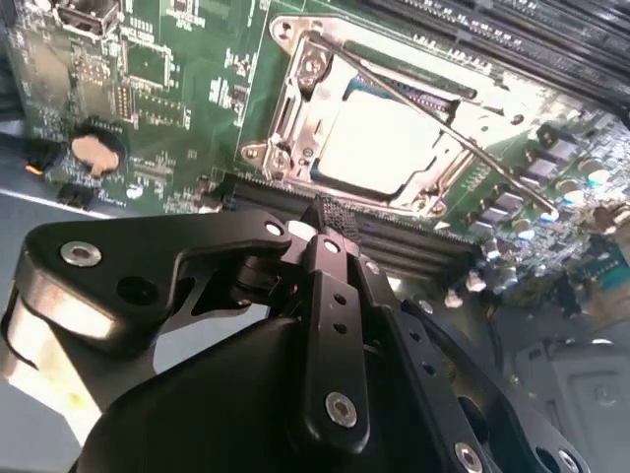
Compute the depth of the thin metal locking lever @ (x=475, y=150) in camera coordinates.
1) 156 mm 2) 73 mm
1)

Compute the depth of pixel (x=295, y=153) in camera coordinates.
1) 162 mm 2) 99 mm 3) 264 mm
1)

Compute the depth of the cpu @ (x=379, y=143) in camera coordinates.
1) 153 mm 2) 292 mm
1)

